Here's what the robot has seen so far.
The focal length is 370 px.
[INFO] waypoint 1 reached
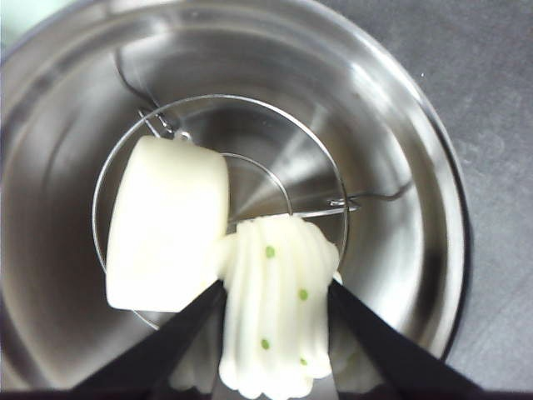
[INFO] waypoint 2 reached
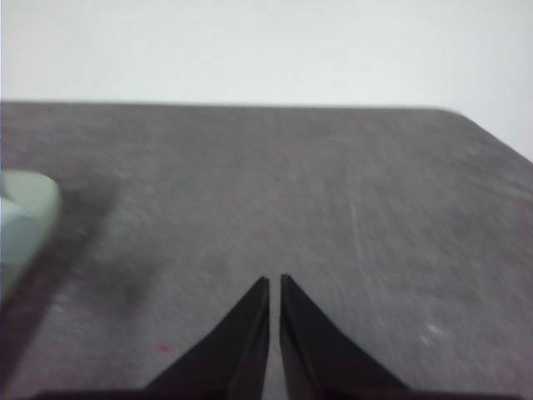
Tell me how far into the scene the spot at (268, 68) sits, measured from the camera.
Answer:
Around 68 cm.
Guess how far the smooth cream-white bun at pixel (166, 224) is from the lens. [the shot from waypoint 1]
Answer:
Around 14 cm.
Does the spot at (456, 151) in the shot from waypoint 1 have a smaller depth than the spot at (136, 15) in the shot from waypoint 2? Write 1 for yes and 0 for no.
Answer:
1
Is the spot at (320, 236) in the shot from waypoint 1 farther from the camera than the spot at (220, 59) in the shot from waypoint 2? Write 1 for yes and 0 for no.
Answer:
0
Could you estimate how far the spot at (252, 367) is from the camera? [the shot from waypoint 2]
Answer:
Around 9 cm.
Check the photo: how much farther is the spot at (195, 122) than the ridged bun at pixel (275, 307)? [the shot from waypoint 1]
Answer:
Around 11 cm.
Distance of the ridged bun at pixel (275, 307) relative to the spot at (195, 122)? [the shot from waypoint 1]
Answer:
Around 14 cm.
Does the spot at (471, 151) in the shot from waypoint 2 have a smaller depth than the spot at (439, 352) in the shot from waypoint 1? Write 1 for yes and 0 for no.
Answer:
0
